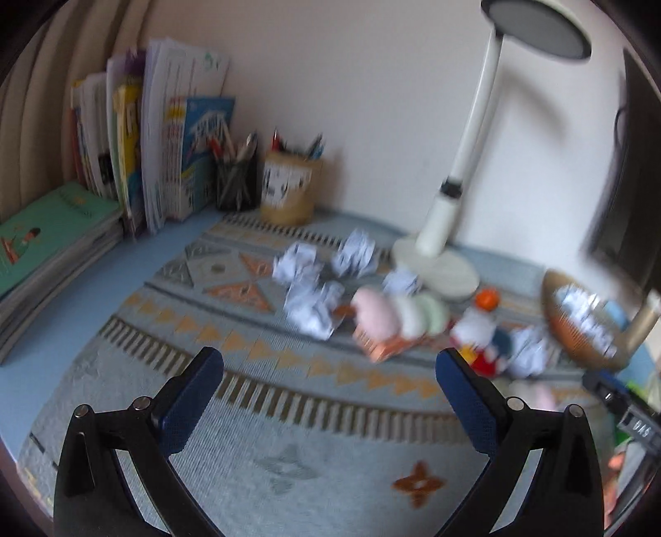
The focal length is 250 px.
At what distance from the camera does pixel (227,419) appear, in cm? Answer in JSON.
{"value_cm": 15.6}

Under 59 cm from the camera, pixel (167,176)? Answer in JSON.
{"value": true}

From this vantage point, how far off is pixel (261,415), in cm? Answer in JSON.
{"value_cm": 16.6}

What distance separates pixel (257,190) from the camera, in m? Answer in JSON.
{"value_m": 0.438}

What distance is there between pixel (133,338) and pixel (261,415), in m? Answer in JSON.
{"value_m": 0.143}

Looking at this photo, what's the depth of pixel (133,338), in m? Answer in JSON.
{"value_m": 0.183}

